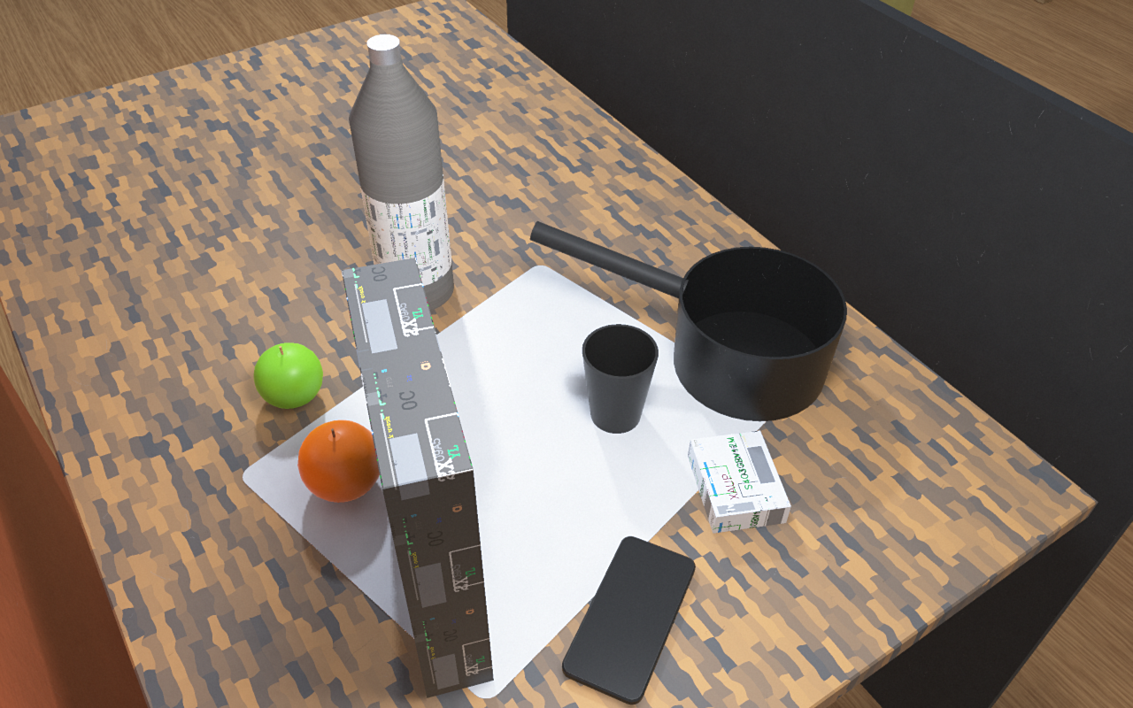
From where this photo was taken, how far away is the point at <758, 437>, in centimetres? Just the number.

93.7

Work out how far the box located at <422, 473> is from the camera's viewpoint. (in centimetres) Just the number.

58.2

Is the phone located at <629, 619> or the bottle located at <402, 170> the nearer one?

phone

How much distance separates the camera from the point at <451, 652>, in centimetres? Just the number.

73.7

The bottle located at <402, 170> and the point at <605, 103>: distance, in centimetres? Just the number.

72.5

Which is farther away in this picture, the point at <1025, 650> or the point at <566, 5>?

point at <566, 5>

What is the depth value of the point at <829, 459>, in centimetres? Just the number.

95.6

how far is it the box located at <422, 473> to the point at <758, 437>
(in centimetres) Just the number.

44.9

